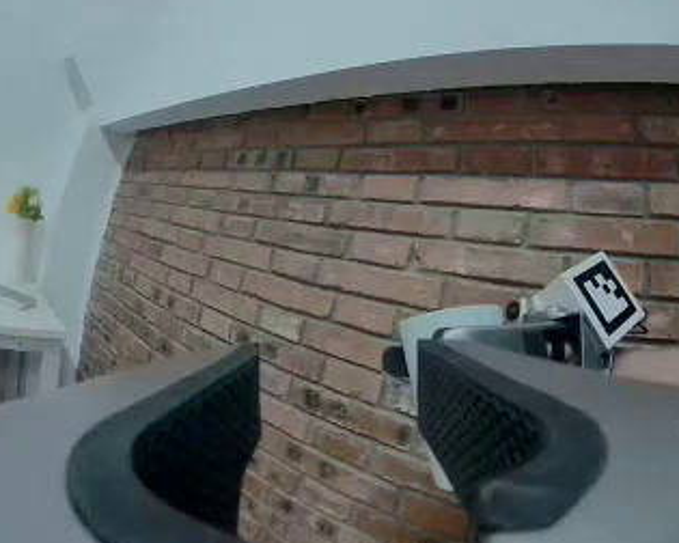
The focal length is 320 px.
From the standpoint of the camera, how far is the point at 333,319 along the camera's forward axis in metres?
0.621

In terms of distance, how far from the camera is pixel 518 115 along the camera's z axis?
491 millimetres

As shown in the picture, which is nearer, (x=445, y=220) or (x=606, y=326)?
(x=606, y=326)

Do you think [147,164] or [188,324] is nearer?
[188,324]

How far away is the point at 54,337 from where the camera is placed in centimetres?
76.0

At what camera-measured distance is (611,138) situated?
41.9 cm

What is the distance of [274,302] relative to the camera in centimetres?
68.6

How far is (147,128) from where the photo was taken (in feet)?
3.192

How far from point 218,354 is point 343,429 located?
570 mm

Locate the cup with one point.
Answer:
(419,328)

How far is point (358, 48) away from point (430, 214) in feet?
1.063

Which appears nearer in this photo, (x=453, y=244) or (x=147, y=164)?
(x=453, y=244)

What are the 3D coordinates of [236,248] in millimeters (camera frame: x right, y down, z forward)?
(-246, -49, 756)

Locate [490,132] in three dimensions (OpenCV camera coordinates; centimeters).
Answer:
(27.4, -24.0, 51.3)

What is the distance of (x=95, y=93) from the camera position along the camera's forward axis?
38.33 inches

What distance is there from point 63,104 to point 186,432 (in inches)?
61.26

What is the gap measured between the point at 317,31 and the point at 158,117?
0.609m

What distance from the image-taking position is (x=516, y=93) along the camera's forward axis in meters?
0.492
